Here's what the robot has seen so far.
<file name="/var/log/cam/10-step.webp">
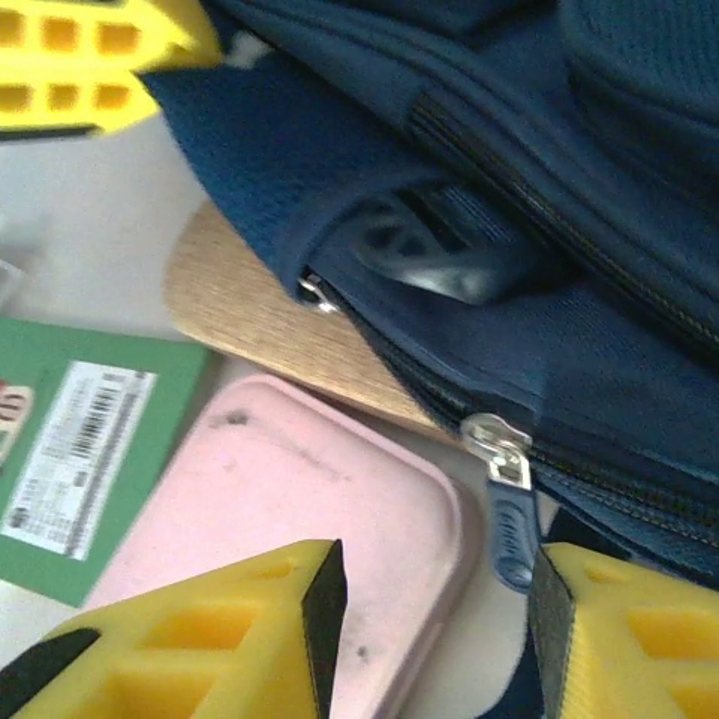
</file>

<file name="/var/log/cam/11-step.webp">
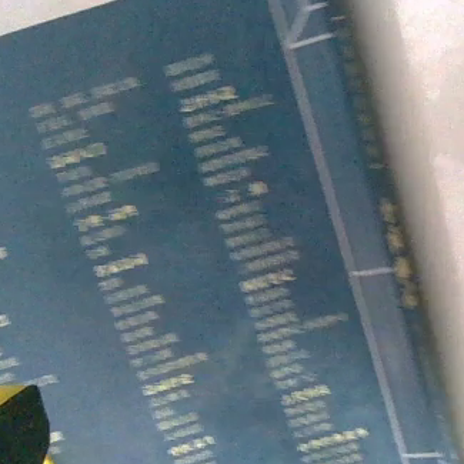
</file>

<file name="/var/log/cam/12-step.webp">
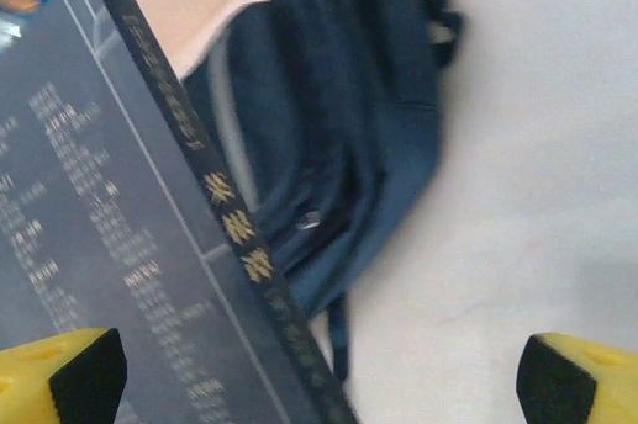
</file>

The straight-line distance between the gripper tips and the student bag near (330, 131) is 266 millimetres.
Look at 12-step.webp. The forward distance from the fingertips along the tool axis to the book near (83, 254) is 26 millimetres.
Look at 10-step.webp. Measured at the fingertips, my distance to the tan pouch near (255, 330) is 107 millimetres.
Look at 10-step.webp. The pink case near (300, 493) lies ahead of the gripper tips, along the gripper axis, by 52 millimetres.
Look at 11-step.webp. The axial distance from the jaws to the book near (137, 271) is 30 millimetres.
